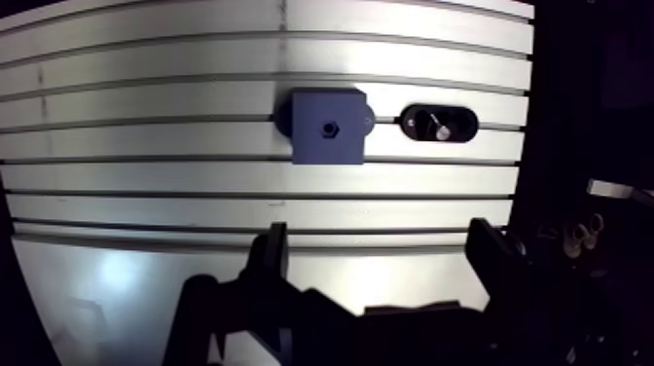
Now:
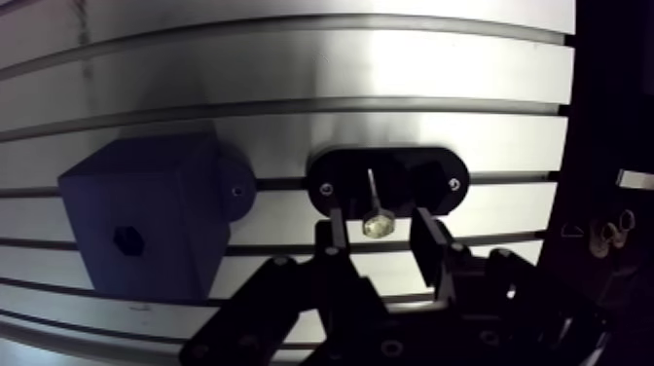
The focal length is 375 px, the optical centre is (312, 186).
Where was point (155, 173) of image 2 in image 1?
[355, 95]
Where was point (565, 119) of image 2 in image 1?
[527, 98]
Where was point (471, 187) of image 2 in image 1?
[479, 130]
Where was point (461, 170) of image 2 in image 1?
[475, 121]
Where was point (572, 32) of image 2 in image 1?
[530, 53]
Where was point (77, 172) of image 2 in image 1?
[303, 92]
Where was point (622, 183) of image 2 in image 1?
[592, 191]
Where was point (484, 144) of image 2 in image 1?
[485, 108]
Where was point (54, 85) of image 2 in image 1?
[255, 50]
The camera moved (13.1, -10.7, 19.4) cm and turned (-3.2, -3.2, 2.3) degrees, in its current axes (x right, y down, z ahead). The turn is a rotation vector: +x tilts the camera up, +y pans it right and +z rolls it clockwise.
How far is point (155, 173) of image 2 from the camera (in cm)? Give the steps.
In image 1: (355, 95)
Lens distortion: too large to triangulate
Depth ≈ 16.1 cm
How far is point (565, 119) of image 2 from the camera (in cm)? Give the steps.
In image 1: (527, 98)
Lens distortion: too large to triangulate
Depth ≈ 21.7 cm
